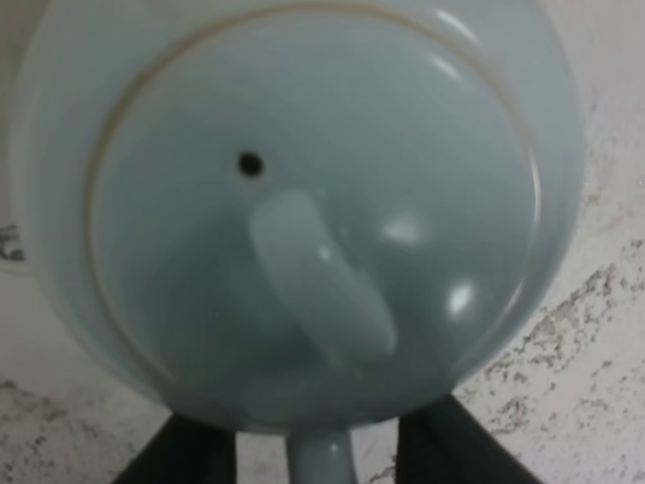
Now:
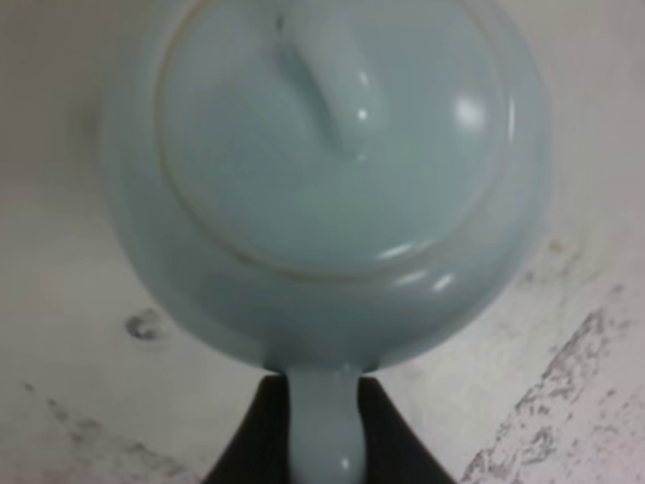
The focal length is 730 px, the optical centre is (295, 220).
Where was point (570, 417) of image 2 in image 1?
[553, 386]
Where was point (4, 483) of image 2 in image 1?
out of view
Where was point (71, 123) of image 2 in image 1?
out of view
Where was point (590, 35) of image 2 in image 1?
out of view
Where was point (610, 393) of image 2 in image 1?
[605, 364]
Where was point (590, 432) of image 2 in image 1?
[572, 406]
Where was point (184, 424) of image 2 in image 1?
[67, 362]
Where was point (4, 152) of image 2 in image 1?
out of view
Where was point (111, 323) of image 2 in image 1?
out of view
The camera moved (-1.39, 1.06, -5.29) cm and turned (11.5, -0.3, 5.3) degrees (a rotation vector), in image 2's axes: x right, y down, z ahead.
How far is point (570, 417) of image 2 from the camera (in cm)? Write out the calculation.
Match in image 1: (553, 386)
Lens distortion: small
Corrected for the turn = (553, 386) rotated by (-11.5, 0.3, -5.3) degrees = (597, 523)
Shift in y = 523 - 417 = 106 px
Pixels from centre = 523 - 220 = 303 px
Depth = (focal length × move down - pixels from centre × move ahead) / shift = (730 × 1.06 - 303 × (-5.29)) / 106 = (773.8 - (-1602.87)) / 106 = 2376.67 / 106 = 22.4 cm
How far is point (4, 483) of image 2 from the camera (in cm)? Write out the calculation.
Match in image 1: out of view, so can't triangulate
Depth by eye ≈ 20.4 cm
